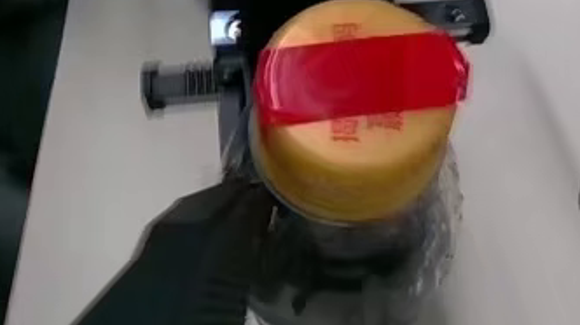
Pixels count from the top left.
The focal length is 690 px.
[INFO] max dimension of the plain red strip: 31 millimeters.
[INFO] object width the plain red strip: 12 millimeters.
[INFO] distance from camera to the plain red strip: 99 millimeters.
